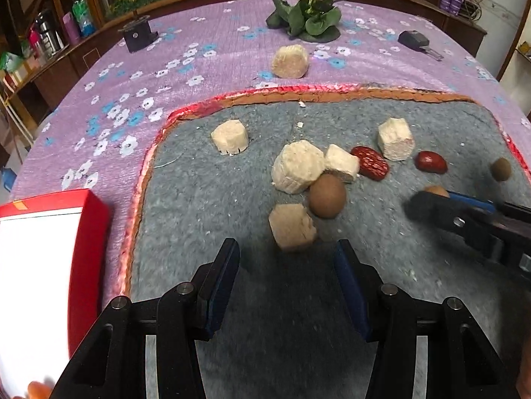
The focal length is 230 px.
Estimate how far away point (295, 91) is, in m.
0.199
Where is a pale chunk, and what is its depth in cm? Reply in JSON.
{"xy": [291, 225], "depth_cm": 12.3}
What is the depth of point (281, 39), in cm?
29.6
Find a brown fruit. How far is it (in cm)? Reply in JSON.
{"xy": [327, 195], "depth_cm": 13.1}
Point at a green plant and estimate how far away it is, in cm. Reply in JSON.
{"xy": [307, 17], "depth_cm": 28.5}
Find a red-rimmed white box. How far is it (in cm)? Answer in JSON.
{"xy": [89, 230], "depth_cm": 11.3}
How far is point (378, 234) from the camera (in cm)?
13.6
